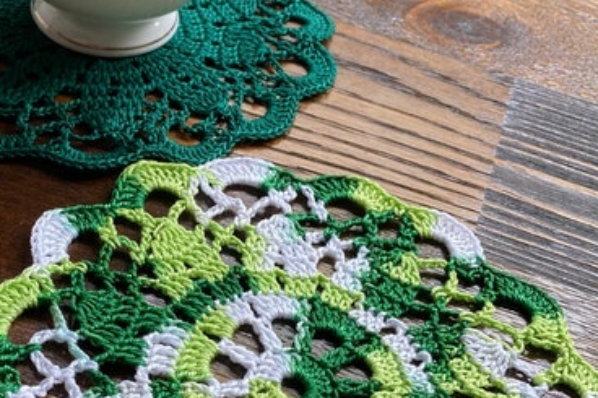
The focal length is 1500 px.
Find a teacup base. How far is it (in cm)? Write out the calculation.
Location: (103, 31)
Endpoints: (34, 21), (169, 38)
Span in pixels = sqrt((169 - 34)^2 + (38 - 21)^2) = 136 px
Physical span ≈ 4.1 cm
Distance = focal length * physical span / span in pixels = 1500 * 4.1 / 136 = 45.2 cm
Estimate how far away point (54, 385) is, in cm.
37.5
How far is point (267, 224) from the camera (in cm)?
41.5
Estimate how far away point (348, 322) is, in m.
0.40
